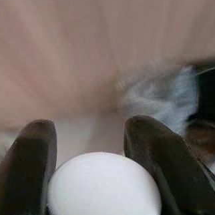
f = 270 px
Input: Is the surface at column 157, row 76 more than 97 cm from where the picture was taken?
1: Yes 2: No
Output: 2
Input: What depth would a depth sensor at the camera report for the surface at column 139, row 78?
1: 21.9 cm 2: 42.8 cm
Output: 2
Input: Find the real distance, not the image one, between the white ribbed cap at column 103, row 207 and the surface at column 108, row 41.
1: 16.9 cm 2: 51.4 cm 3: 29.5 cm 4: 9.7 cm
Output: 3
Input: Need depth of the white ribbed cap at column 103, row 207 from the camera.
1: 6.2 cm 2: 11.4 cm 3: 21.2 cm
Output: 1
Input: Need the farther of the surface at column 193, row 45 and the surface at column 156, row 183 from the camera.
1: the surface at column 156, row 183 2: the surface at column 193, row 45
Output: 2
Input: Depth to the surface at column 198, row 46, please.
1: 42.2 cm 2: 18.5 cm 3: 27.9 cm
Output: 1
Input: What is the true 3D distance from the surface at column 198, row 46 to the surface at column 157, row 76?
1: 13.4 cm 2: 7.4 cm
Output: 2
